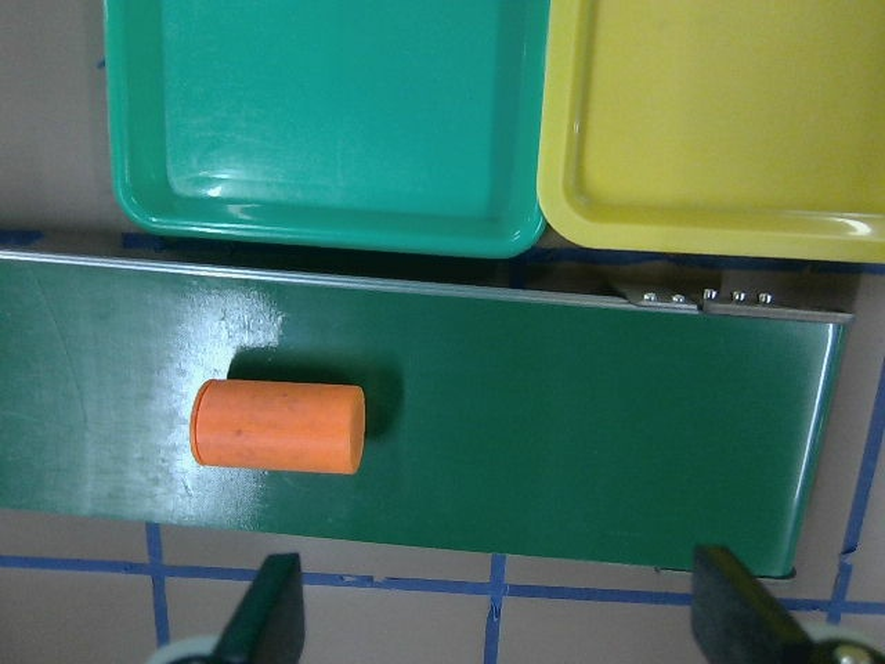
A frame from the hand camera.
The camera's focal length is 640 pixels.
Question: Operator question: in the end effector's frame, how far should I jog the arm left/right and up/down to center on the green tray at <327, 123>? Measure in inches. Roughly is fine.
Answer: left by 3 and up by 6

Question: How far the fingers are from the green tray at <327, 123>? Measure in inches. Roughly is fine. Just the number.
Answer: 12

